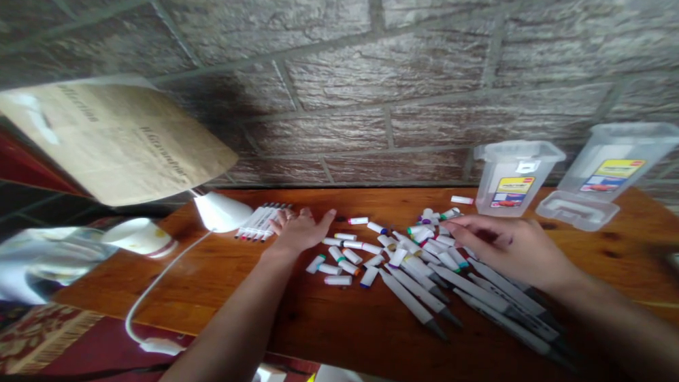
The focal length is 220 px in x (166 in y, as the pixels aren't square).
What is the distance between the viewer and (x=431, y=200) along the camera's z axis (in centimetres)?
41.6

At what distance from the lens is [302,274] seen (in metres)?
0.323

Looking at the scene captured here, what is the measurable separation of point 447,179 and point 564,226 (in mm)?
219

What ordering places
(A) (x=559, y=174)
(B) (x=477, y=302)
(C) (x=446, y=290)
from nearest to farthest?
1. (B) (x=477, y=302)
2. (C) (x=446, y=290)
3. (A) (x=559, y=174)

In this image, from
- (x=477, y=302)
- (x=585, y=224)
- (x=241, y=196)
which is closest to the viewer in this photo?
(x=477, y=302)

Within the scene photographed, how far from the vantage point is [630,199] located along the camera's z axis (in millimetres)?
311

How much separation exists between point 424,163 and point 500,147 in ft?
0.479

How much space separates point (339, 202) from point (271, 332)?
1.008 ft

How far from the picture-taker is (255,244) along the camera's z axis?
0.413 meters

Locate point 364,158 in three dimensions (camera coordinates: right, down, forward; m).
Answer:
(0.056, -0.092, 0.466)

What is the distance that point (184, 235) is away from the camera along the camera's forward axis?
496 mm

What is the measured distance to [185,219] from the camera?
21.54 inches

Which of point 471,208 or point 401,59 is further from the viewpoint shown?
point 471,208

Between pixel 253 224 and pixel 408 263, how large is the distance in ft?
1.058

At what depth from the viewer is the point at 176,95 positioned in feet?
1.552

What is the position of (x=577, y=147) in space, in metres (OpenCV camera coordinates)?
(0.399, -0.099, 0.330)

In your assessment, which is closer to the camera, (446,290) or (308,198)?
(446,290)

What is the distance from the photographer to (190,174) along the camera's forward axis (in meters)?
0.331

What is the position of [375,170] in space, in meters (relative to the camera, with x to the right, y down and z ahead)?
(0.081, -0.060, 0.484)

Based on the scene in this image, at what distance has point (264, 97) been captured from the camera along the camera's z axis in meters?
0.425

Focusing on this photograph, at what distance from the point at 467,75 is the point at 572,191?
0.982 feet

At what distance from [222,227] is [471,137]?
523mm

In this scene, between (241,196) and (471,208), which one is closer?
(471,208)
